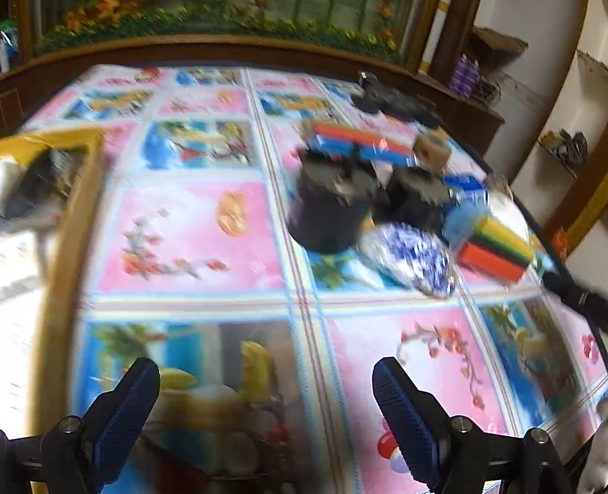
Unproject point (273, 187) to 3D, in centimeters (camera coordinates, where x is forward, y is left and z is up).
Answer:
(28.0, 2.7, 5.6)

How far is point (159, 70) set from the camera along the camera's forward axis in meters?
0.513

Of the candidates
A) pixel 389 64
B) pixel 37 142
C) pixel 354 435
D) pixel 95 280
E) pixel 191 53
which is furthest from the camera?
pixel 389 64

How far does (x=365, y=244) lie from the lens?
236 millimetres

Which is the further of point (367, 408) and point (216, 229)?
point (216, 229)

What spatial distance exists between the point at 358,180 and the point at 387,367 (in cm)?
14.6

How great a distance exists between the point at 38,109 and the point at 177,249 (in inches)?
17.04

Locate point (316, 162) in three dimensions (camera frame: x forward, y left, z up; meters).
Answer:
(0.215, -0.010, 0.060)

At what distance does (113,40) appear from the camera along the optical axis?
87.8 cm

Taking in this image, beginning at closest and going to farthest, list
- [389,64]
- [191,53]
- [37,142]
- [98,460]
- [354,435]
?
[98,460] < [354,435] < [37,142] < [191,53] < [389,64]

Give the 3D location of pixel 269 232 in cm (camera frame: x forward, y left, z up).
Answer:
(23.8, 2.7, 1.2)

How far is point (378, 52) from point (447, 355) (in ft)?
4.827

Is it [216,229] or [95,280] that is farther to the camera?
[216,229]

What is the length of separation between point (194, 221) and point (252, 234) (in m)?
0.047

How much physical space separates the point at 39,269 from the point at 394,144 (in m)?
0.268

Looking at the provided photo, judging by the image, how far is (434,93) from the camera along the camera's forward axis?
4.245 ft

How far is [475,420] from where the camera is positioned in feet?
0.534

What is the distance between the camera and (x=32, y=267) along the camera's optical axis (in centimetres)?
14.0

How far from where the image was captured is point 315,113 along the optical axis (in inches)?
17.50

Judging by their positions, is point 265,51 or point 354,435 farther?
point 265,51

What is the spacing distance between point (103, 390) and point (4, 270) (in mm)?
110

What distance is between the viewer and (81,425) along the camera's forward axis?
55 mm

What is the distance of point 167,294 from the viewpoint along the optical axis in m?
0.178
